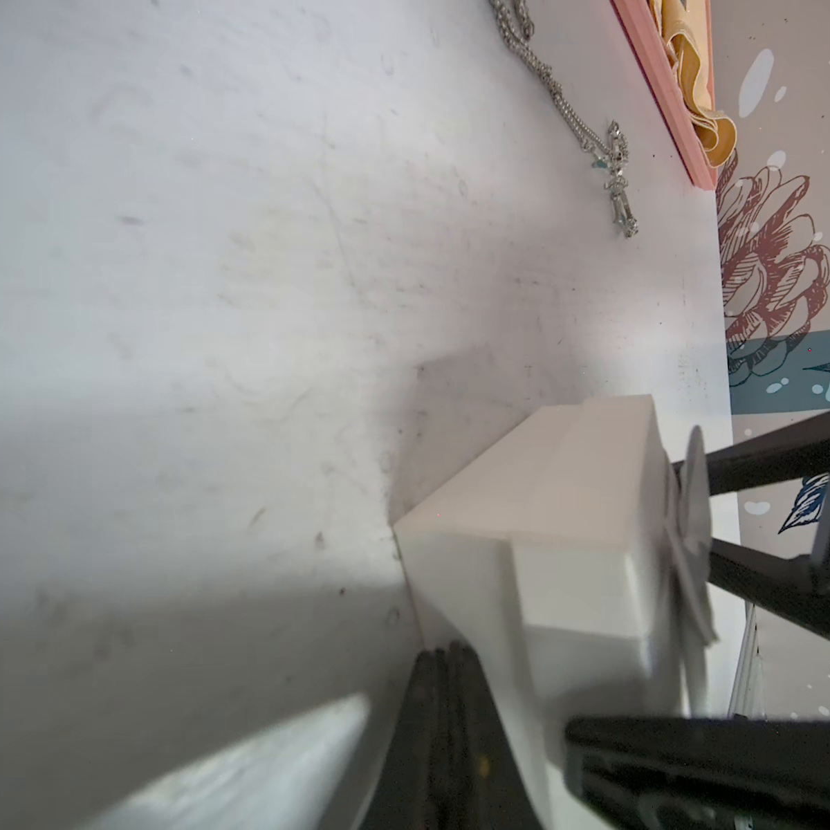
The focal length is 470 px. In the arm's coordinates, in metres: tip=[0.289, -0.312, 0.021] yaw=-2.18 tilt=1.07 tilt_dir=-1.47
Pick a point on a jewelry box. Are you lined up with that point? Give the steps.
Jewelry box: at (566, 531)
Spot straight below the gripper: (444, 669)
Offset right in the image ≈ -0.006 m, ignoring height (the point only appears right of the landing spot because of the viewpoint)
Offset up in the image ≈ 0.028 m
Image right, in the arm's axes = (cos(yaw), sin(yaw)) = (cos(-2.18), sin(-2.18)) = (-0.572, -0.820)
Image up, in the arm's axes = (-sin(yaw), cos(yaw)) = (0.820, -0.572)
Move = offset right * image right + offset up * image up = -0.006 * (-0.572, -0.820) + 0.028 * (0.820, -0.572) = (0.026, -0.011) m
New position = tip + move = (0.289, -0.312) + (0.026, -0.011) = (0.315, -0.323) m
Length of the move = sqrt(0.026^2 + (-0.011)^2) = 0.028 m
Lined up (within 0.02 m)? 0.028 >= 0.02, so no
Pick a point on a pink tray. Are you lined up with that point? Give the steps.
Pink tray: at (668, 94)
Spot straight below the gripper: (444, 669)
Offset right in the image ≈ 0.215 m
Offset up in the image ≈ 0.258 m
Image right, in the arm's axes = (cos(yaw), sin(yaw)) = (cos(-2.18), sin(-2.18)) = (-0.572, -0.820)
Image up, in the arm's axes = (-sin(yaw), cos(yaw)) = (0.820, -0.572)
Move = offset right * image right + offset up * image up = 0.215 * (-0.572, -0.820) + 0.258 * (0.820, -0.572) = (0.089, -0.324) m
New position = tip + move = (0.289, -0.312) + (0.089, -0.324) = (0.378, -0.636) m
Length of the move = sqrt(0.089^2 + (-0.324)^2) = 0.336 m
Lined up (within 0.02 m)? 0.336 >= 0.02, so no
